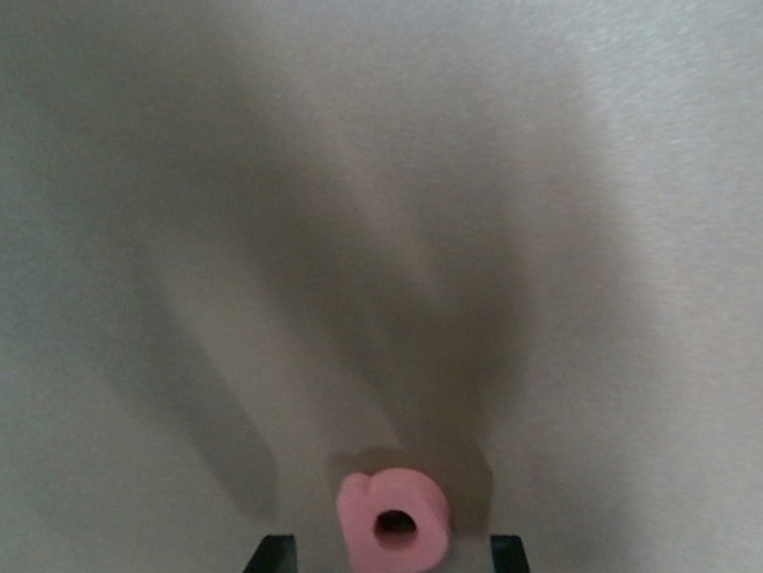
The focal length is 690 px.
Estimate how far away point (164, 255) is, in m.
0.150
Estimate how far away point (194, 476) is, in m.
0.167
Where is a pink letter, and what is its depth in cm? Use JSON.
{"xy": [390, 509], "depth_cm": 15.8}
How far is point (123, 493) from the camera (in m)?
0.170
